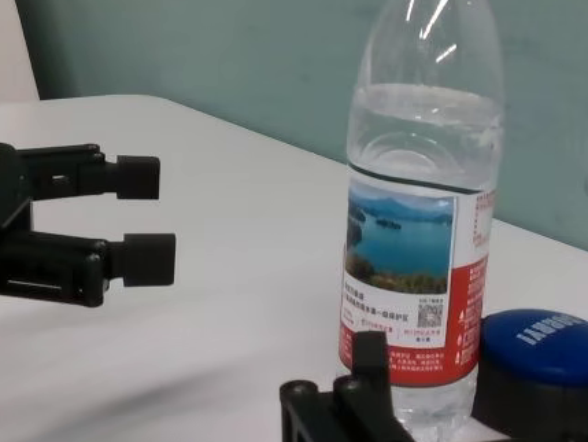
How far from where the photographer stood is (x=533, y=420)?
1.196 ft

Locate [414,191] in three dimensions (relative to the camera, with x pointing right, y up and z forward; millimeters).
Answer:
(46, 11, 315)

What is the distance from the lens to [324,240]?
61.1cm

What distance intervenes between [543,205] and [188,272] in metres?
0.28

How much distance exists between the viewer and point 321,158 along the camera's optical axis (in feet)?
2.70

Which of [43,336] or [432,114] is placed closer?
[432,114]

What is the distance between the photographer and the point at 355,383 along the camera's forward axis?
0.14 metres

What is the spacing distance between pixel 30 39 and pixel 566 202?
40.20 inches

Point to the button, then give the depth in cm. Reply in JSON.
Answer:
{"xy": [554, 361], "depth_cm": 36.9}

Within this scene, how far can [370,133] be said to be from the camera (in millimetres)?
320

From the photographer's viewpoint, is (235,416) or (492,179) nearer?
(492,179)

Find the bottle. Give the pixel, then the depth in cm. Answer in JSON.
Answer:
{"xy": [418, 177], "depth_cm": 31.4}

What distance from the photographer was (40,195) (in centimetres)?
35.9

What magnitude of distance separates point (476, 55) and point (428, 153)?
0.04 metres

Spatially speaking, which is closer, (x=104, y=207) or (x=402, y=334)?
(x=402, y=334)

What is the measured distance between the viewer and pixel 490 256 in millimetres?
575

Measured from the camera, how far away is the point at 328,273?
55.3cm

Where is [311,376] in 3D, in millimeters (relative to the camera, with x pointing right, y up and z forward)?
(9, -80, 427)

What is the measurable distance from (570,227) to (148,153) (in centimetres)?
41.0
